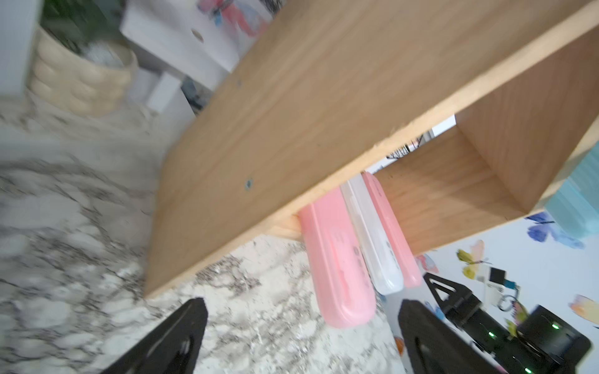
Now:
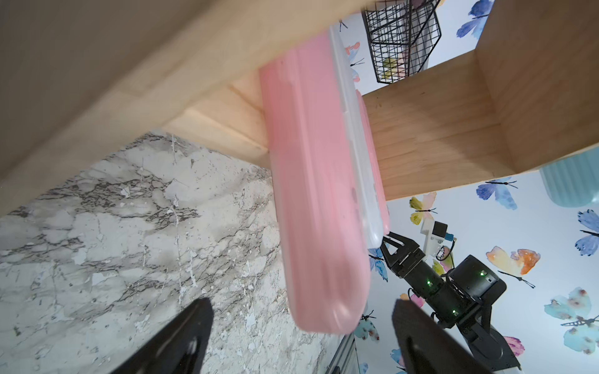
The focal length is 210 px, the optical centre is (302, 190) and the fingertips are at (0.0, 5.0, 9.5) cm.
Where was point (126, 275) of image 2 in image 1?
[218, 330]
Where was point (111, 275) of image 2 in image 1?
[210, 328]
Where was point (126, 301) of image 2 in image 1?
[218, 350]
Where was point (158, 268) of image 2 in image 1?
[236, 326]
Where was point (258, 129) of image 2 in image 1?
[296, 224]
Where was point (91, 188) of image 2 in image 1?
[201, 269]
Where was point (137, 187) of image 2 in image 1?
[223, 265]
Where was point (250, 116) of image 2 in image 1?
[291, 221]
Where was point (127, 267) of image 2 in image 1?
[219, 324]
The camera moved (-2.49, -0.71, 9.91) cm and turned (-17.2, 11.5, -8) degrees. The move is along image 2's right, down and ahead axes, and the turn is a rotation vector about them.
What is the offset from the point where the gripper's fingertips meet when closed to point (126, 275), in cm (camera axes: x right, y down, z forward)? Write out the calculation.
Match in image 1: (218, 330)
Lens distortion: small
Without the rotation = (218, 330) rotated by (17.2, -11.5, 8) degrees = (165, 247)
Parallax in x = 165 - 126 = 39 px
Pixels from centre = 165 - 302 = -137 px
Depth = (focal length × move right - pixels from centre × move ahead) / parallax = (210 × (-2.49) - (-137) × 9.91) / 39 = (-522.9 - (-1357.67)) / 39 = 834.77 / 39 = 21.4 cm
Right of the camera ≈ -17.9 cm
Down from the camera ≈ 8.2 cm
From the fingertips = (right, down, depth) - fingertips = (-17.9, 8.2, 21.4) - (0.0, 5.0, 9.5) = (-17.9, 3.2, 11.9) cm
Between the fingers? no
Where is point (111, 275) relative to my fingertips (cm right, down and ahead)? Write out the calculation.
Match in image 1: (210, 328)
Lens distortion: small
Without the rotation = (210, 328) rotated by (17.2, -11.5, 8) degrees = (157, 245)
Parallax in x = 157 - 111 = 46 px
Pixels from centre = 157 - 302 = -145 px
Depth = (focal length × move right - pixels from centre × move ahead) / parallax = (210 × (-2.49) - (-145) × 9.91) / 46 = (-522.9 - (-1436.95)) / 46 = 914.05 / 46 = 19.9 cm
Right of the camera ≈ -18.2 cm
Down from the camera ≈ 7.5 cm
From the fingertips = (right, down, depth) - fingertips = (-18.2, 7.5, 19.9) - (0.0, 5.0, 9.5) = (-18.2, 2.5, 10.4) cm
Between the fingers? no
